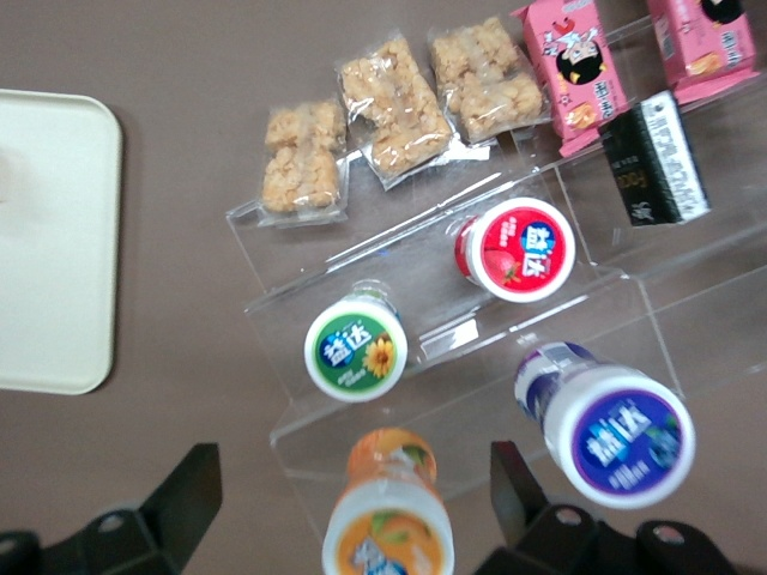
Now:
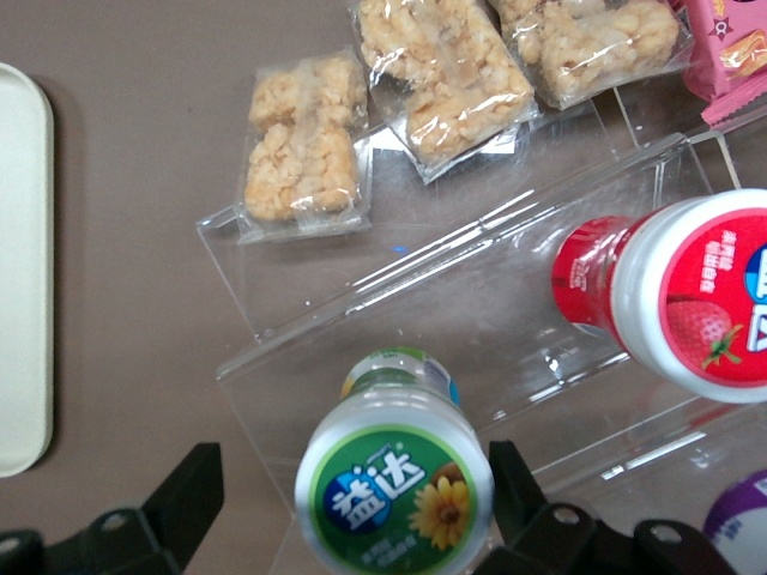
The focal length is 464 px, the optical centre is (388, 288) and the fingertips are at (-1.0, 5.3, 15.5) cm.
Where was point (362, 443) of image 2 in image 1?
[340, 320]
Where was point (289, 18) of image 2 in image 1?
[293, 72]
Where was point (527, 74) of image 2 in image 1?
[453, 119]
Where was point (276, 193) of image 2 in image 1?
[283, 193]
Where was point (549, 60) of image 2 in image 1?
[463, 112]
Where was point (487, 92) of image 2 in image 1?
[423, 132]
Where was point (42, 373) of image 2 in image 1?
[106, 319]
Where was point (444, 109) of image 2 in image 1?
[395, 141]
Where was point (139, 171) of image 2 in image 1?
[183, 175]
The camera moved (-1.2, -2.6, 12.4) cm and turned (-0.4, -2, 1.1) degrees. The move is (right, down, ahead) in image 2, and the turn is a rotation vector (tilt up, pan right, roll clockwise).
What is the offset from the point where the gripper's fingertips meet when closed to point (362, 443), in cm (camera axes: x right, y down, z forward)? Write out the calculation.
Match in image 1: (340, 320)
Lens distortion: small
Without the rotation = (340, 320) rotated by (0.4, 2, -1.1) degrees = (357, 317)
Shift in y = 317 - 443 = -126 px
Pixels from centre = 317 - 288 = 29 px
Depth = (focal length * move down - pixels from centre * move ahead) / shift = (464 * (-2.6) - 29 * 12.4) / (-126) = (-1206.4 - 359.6) / (-126) = -1566 / (-126) = 12.4 cm
Right of the camera = (x - centre x) * depth / focal length = (362 - 388) * 12.4 / 464 = -0.7 cm
Down from the camera = (y - centre y) * depth / focal length = (443 - 288) * 12.4 / 464 = 4.1 cm
Offset = (right, down, depth) - fingertips = (-0.7, 4.1, 12.4) - (-1.0, 5.3, 15.5) = (0.3, -1.2, -3.1) cm
If I closed now, would that point be between the fingertips? maybe
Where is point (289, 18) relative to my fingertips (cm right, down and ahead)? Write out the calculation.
Match in image 1: (293, 72)
Lens distortion: small
Without the rotation = (293, 72) rotated by (0.4, 2, -1.1) degrees = (305, 71)
Shift in y = 71 - 18 = 53 px
Pixels from centre = 71 - 288 = -217 px
Depth = (focal length * move down - pixels from centre * move ahead) / shift = (464 * (-2.6) - (-217) * 12.4) / 53 = (-1206.4 - (-2690.8)) / 53 = 1484.4 / 53 = 28.0 cm
Right of the camera ~ -6.1 cm
Down from the camera ~ -16.5 cm
Offset = (right, down, depth) - fingertips = (-6.1, -16.5, 28.0) - (-1.0, 5.3, 15.5) = (-5.1, -21.8, 12.5) cm
If I closed now, would that point be between the fingertips? no
